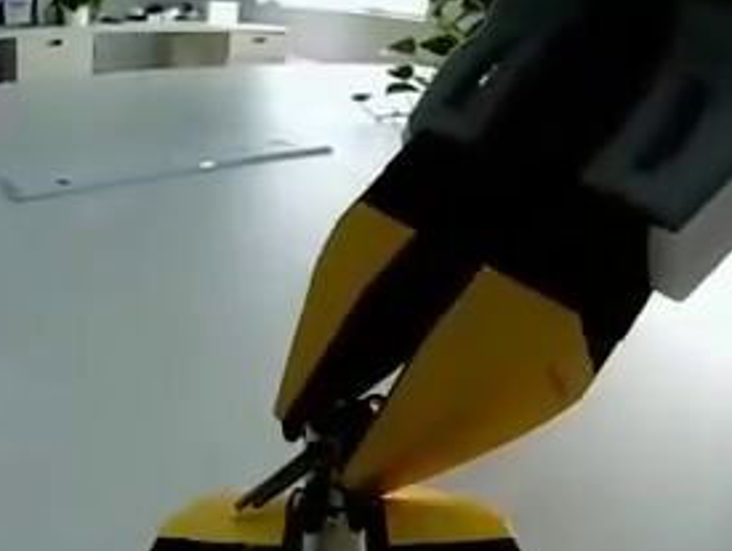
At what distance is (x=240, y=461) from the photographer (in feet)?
0.56

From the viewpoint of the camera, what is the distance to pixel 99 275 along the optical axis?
26.0 centimetres

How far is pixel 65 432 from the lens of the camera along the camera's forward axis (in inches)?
6.47

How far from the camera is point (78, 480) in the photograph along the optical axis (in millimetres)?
148

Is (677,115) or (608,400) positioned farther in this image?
(608,400)

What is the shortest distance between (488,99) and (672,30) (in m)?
0.05

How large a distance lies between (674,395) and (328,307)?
19.8cm

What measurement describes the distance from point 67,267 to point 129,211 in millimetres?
84

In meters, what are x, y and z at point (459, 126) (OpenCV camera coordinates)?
(0.020, -0.032, 0.116)

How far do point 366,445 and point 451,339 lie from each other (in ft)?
0.08

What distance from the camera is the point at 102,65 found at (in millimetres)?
3952

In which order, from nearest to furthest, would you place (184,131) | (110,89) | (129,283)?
1. (129,283)
2. (184,131)
3. (110,89)

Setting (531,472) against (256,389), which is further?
(256,389)

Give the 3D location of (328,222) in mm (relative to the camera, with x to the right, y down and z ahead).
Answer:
(-24, -34, 361)

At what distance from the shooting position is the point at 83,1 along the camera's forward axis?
2.62m

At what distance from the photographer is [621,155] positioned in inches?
3.76

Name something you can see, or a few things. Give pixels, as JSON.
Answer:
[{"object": "cotter pin", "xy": [278, 485]}]

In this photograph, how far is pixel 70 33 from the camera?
7.672 ft
